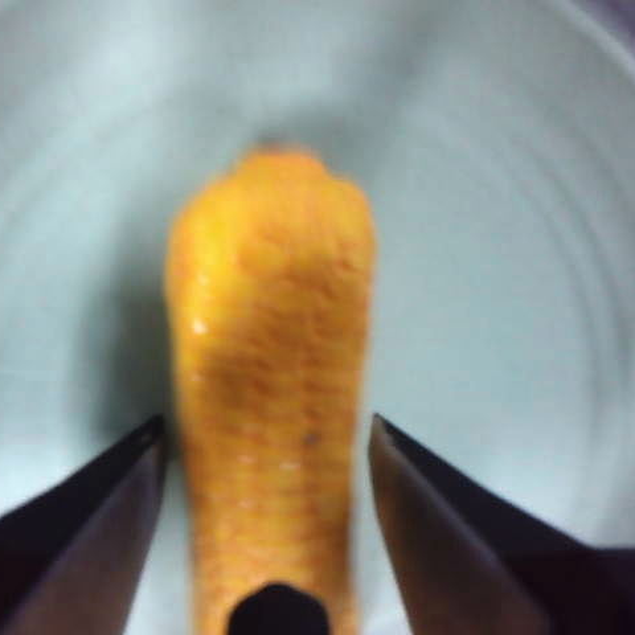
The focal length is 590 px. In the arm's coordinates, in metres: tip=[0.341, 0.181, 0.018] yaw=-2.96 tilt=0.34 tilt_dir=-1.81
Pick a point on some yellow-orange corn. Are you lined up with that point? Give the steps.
Yellow-orange corn: at (273, 397)
Where the gripper would land: (268, 430)
Error right in the image ≈ -0.004 m
Error up in the image ≈ 0.014 m
Image right, in the arm's axes = (cos(yaw), sin(yaw)) = (cos(-2.96), sin(-2.96)) = (-0.984, -0.181)
Image up, in the arm's axes = (-sin(yaw), cos(yaw)) = (0.181, -0.984)
Move = error right × image right + error up × image up = -0.004 × (-0.984, -0.181) + 0.014 × (0.181, -0.984) = (0.006, -0.013) m
New position = tip + move = (0.341, 0.181) + (0.006, -0.013) = (0.347, 0.168) m
Length of the move = √(0.006² + (-0.013)²) = 0.014 m
Lined up (within 0.02 m)? 0.014 < 0.02, so yes
